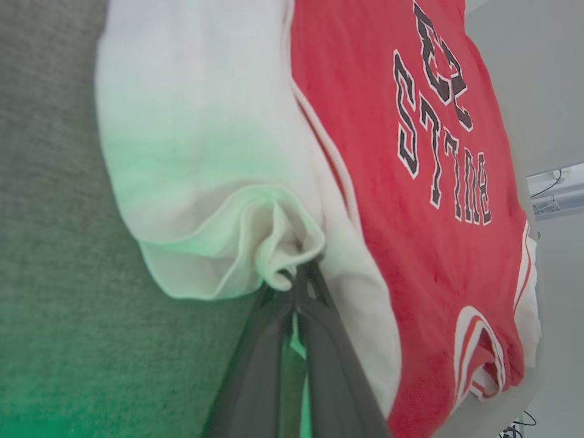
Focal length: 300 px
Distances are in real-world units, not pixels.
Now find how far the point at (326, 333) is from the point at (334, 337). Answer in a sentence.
The estimated distance from the point at (326, 333) to the point at (334, 337) is 0.2 centimetres.

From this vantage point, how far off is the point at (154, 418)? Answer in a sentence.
From where the picture was taken, the point at (154, 418) is about 6.7 centimetres away.

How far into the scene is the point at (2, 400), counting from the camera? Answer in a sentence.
The camera is separated from the point at (2, 400) by 5.2 centimetres.

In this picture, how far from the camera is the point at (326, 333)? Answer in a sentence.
Seen from the camera, the point at (326, 333) lies at a depth of 6.9 centimetres.

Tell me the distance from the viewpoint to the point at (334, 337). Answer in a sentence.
The distance from the camera to the point at (334, 337) is 6.8 centimetres.

